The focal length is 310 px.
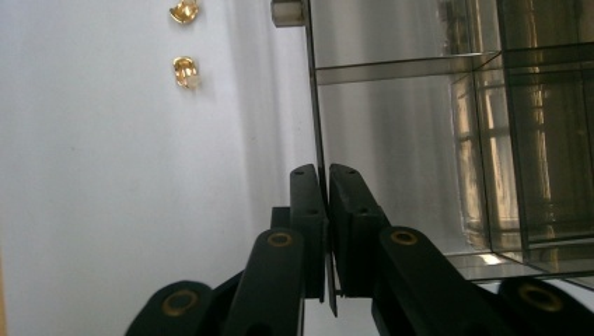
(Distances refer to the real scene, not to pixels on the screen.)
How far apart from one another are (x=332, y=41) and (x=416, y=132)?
0.062m

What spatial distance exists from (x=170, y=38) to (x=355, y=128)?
0.100 m

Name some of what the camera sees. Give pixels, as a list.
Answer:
- smoky clear box (420,126)

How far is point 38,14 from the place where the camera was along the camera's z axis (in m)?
0.143

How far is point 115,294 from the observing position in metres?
0.143

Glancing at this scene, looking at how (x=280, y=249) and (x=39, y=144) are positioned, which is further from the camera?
(x=39, y=144)

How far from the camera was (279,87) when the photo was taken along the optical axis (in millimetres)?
150

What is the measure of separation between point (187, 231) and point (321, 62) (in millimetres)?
106

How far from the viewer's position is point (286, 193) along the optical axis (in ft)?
0.490

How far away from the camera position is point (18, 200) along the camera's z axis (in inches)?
5.54

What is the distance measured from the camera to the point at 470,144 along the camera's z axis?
6.11 inches

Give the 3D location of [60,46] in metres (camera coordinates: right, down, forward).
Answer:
(-0.111, -0.057, 0.143)

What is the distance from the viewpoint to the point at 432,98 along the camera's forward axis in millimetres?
155

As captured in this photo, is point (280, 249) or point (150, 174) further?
point (150, 174)

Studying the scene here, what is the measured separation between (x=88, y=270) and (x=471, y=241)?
0.617 ft

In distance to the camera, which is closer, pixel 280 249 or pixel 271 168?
pixel 280 249

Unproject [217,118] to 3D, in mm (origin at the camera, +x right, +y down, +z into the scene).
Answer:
(-38, -24, 148)

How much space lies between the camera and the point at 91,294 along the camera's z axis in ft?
0.468
